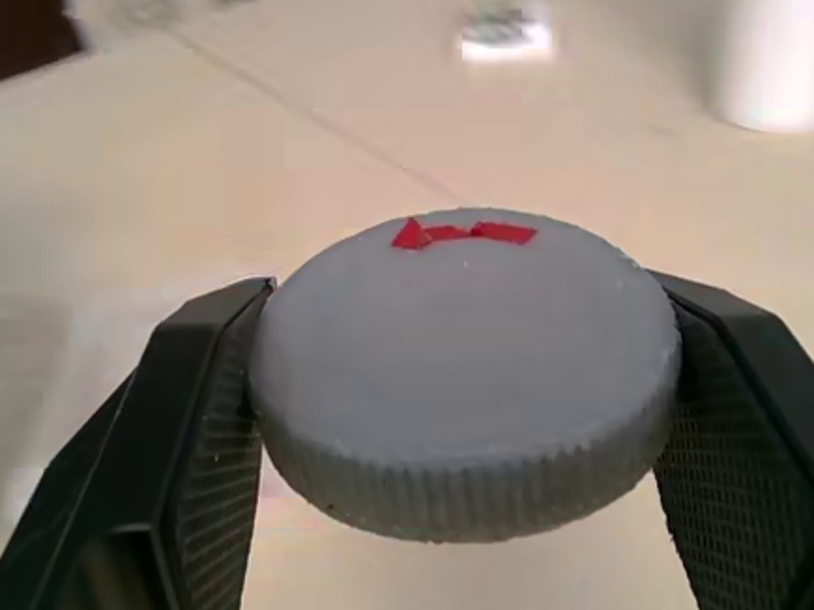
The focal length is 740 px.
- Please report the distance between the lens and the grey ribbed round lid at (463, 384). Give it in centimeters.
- 7.5 cm.
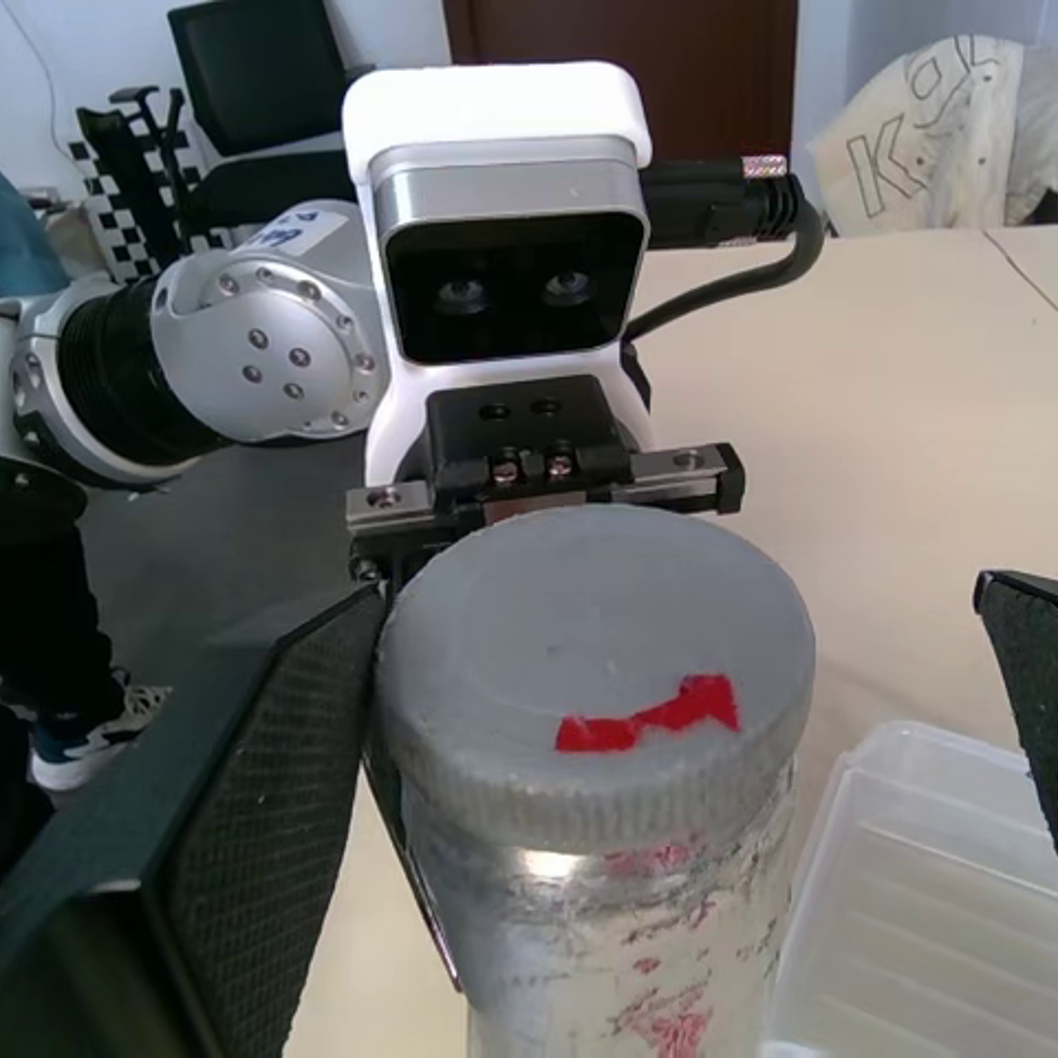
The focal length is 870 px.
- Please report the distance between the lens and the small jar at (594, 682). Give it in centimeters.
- 8.4 cm.
